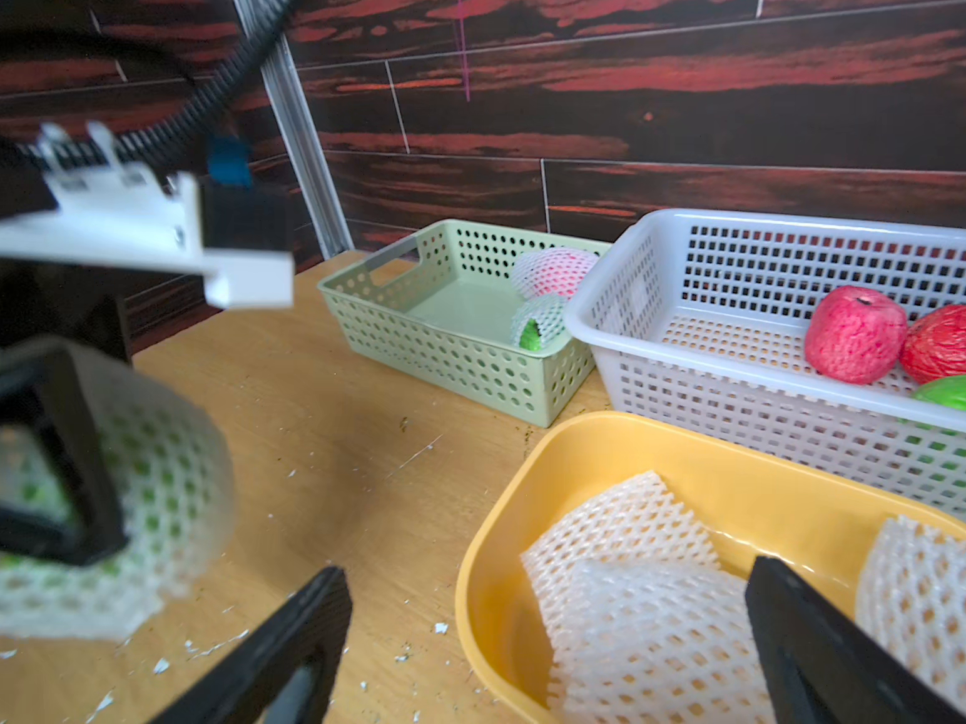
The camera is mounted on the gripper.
**Question:** Project the fingertip-to-deeper red apple at (963, 344) vector onto the approach axis: how long is it?
Options: 10.3 cm | 22.1 cm | 100.3 cm | 47.0 cm
**Answer:** 22.1 cm

**Question:** How far in front of the tool tip does the partly netted green apple at (535, 327) sit along the gripper's axis, ignoring sideways offset?
Options: 28.8 cm | 44.5 cm | 18.6 cm | 12.0 cm
**Answer:** 28.8 cm

**Question:** How much more forward travel do the fingers need to be level with the pinkish-red apple at (855, 343)?
Options: 39.1 cm | 61.8 cm | 24.8 cm | 15.7 cm
**Answer:** 24.8 cm

**Question:** How far to go forward till I'm level with the yellow tub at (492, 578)?
Options: 38.5 cm | 8.6 cm | 81.3 cm | 18.2 cm
**Answer:** 8.6 cm

**Question:** Find the distance between the green basket at (453, 357) and the camera.
Options: 38.7 cm | 10.7 cm | 20.4 cm
**Answer:** 38.7 cm

**Question:** The white basket at (649, 376) on the left side of the tool?
Options: Yes | No
**Answer:** No

